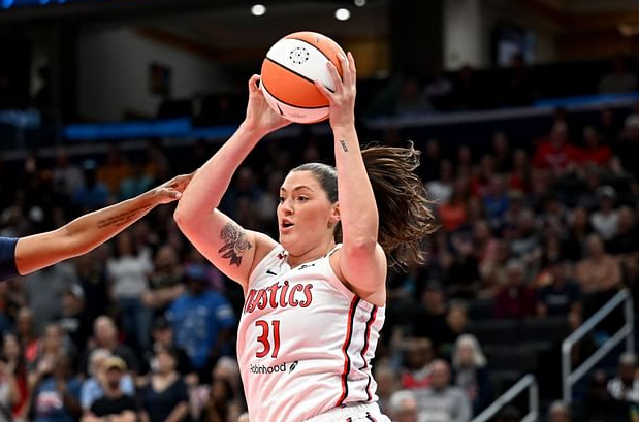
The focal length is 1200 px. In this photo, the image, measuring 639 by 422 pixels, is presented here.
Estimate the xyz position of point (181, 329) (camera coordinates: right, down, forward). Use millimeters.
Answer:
(-1578, 1354, 13684)

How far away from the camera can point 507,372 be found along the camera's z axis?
13.0m

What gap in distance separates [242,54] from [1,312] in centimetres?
1431

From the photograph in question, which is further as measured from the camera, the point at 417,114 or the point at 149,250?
the point at 417,114

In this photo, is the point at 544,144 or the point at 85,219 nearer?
the point at 85,219

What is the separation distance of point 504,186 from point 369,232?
39.6 feet

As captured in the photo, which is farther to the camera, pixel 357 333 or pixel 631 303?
pixel 631 303

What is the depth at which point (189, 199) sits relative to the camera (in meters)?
4.63

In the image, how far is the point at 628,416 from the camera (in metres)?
11.4

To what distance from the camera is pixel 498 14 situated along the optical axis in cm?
2393

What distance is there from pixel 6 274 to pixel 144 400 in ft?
26.0

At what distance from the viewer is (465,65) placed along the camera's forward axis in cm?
1936

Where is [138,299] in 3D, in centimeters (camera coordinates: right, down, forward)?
(-226, 111, 1502)

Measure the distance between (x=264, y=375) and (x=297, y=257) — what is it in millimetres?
490

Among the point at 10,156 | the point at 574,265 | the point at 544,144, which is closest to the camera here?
the point at 574,265

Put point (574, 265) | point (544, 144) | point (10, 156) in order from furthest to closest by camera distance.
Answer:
point (10, 156)
point (544, 144)
point (574, 265)

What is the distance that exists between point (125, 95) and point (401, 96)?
8.67 meters

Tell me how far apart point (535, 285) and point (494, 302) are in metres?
0.57

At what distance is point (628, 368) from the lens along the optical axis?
37.9ft

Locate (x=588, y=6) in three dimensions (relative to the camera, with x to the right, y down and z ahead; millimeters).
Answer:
(5984, -4540, 26668)

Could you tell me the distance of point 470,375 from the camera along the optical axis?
39.7ft

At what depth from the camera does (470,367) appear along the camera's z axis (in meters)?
12.1

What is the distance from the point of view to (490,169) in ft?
54.0
